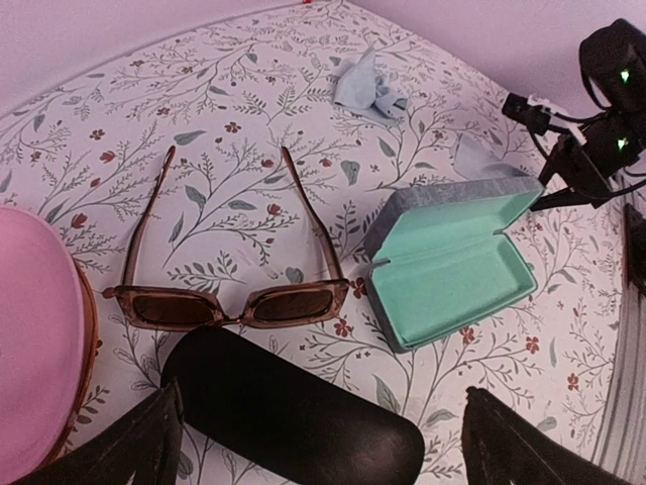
please estimate depth for the reddish-brown sunglasses located at (291, 304)
Give it in mm. No need to be exact. Leave out the unit.
209
What depth does the camera see the pink case located at (35, 333) at, in mm? No need to be exact. Leave out the unit.
165
Does the ray from the fingers go within 29 millimeters of the black hard case located at (293, 409)?
no
can u tell if the reddish-brown sunglasses located at (291, 304) is left or right of gripper
left
